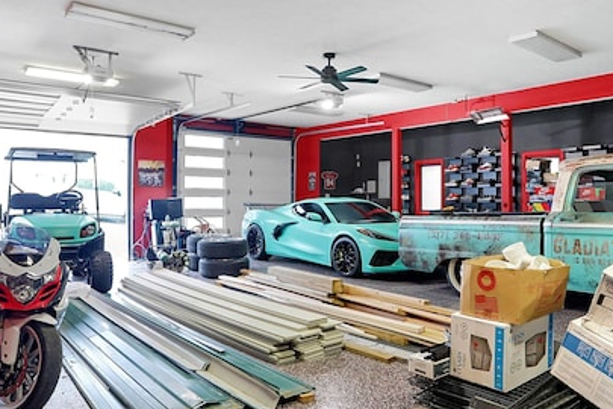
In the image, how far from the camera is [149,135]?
35.6 feet

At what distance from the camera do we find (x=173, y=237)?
8620mm

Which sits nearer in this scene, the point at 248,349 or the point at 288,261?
the point at 248,349

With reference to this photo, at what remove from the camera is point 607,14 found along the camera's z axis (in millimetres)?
4656

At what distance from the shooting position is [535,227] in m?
4.74

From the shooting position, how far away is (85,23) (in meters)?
5.41

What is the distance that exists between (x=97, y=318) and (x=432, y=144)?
24.4ft

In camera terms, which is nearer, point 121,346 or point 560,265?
point 560,265

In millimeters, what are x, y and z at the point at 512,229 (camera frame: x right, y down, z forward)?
(2157, 261, 4898)

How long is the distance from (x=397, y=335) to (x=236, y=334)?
50.1 inches

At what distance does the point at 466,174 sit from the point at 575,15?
4.61 metres

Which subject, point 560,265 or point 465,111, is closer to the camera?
point 560,265

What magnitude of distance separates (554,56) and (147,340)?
557 cm

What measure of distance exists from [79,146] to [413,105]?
7.03 meters

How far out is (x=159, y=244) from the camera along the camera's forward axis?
902 cm

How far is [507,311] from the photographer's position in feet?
8.37

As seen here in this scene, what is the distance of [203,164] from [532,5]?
8.60 meters

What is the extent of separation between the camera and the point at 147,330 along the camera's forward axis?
13.3 ft

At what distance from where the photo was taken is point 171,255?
26.0 ft

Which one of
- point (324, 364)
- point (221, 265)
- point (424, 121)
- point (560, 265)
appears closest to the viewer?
point (560, 265)

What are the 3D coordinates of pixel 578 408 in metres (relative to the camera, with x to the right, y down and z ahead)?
(1.22, 0.91, 2.08)

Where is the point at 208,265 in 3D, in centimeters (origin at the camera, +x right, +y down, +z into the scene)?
(-132, 84, 682)

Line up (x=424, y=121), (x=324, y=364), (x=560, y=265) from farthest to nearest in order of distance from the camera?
1. (x=424, y=121)
2. (x=324, y=364)
3. (x=560, y=265)
